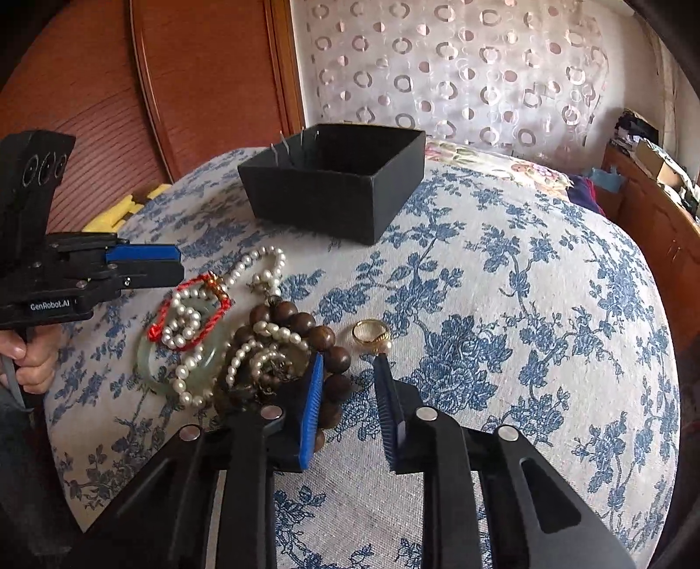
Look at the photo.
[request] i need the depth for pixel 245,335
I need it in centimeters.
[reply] 14.1 cm
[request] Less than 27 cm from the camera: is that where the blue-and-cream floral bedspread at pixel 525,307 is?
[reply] yes
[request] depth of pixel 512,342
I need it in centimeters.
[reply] 13.4 cm
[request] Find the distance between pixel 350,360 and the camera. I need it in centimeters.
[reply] 13.0 cm
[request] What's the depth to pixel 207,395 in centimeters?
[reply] 12.8 cm
